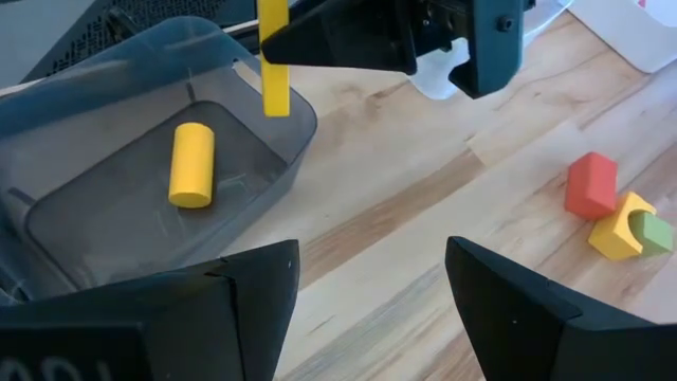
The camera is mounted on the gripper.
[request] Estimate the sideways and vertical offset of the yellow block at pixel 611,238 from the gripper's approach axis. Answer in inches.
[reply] The alignment correction needed for the yellow block at pixel 611,238 in the gripper's frame is 9.6 in to the right and 3.6 in down.
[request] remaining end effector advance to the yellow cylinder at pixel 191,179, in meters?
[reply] About 0.146 m, forward only.
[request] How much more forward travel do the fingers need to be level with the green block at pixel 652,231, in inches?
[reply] 7.6 in or so.
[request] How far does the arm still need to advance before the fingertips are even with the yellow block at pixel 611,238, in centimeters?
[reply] The yellow block at pixel 611,238 is 19.0 cm ahead.
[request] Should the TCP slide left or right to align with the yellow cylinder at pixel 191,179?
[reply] I'm going with left.
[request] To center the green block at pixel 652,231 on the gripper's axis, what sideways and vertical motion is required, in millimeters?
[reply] To center the green block at pixel 652,231 on the tool axis, the gripper moves 282 mm to the right and 87 mm down.
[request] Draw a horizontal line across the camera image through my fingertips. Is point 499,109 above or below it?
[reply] In the camera image, point 499,109 is above the fingertips.
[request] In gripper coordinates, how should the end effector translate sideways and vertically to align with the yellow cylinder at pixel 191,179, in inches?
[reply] The sideways and vertical offset from the gripper's axis to the yellow cylinder at pixel 191,179 is 4.8 in to the left and 0.8 in down.
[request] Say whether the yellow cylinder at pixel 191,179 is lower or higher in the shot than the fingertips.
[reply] In the shot, the yellow cylinder at pixel 191,179 appears higher than the fingertips.
